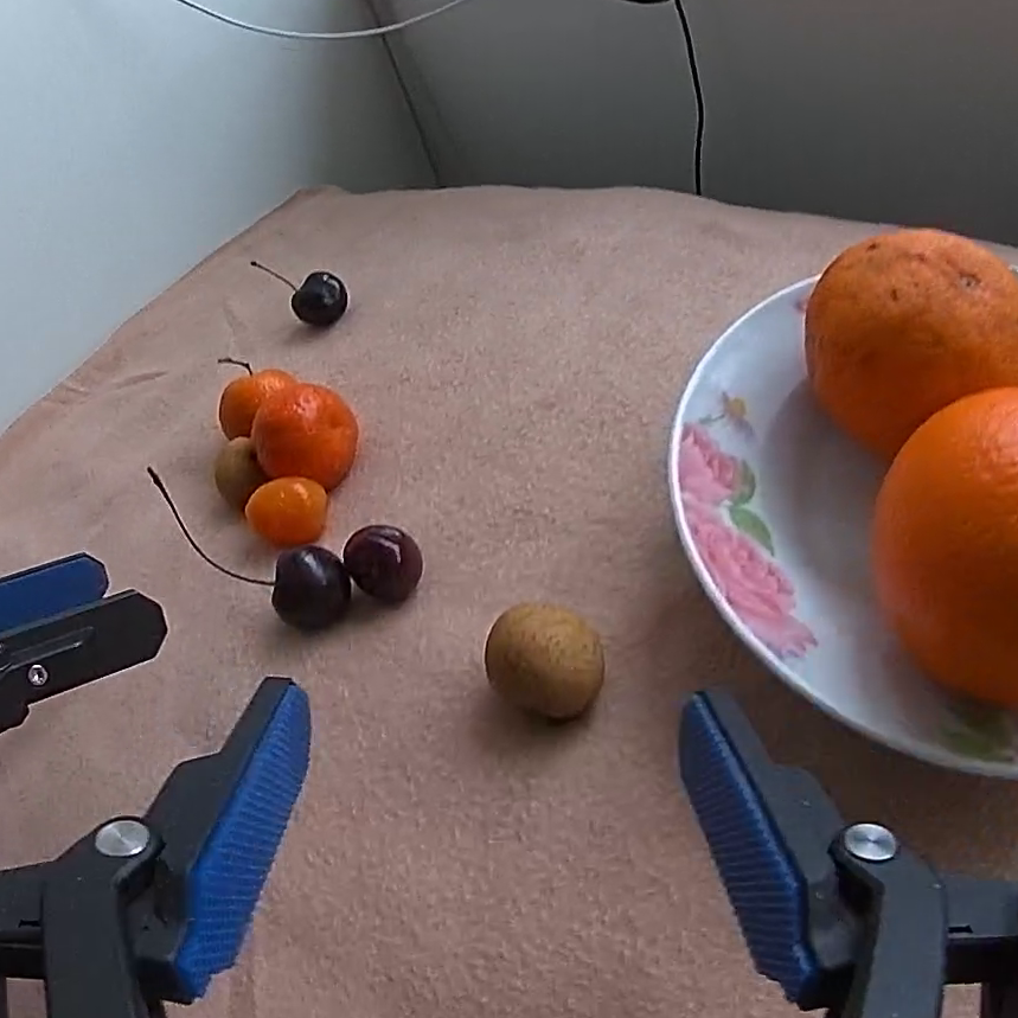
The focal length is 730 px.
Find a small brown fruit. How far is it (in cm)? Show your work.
Location: (543, 658)
Edge pixels: (487, 638), (602, 679)
Size in the image = √((602 - 487)² + (679 - 638)²) = 122 px
Real size ≈ 2.9 cm
Distance = focal length · real size / size in the image = 730 · 2.9 / 122 = 17.4 cm
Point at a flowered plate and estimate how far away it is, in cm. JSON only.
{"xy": [774, 497], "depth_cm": 18.6}
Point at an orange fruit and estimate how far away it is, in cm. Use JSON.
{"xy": [1011, 539], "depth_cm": 10.0}
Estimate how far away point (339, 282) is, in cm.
35.2
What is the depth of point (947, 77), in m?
0.30
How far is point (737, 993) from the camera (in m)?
0.12
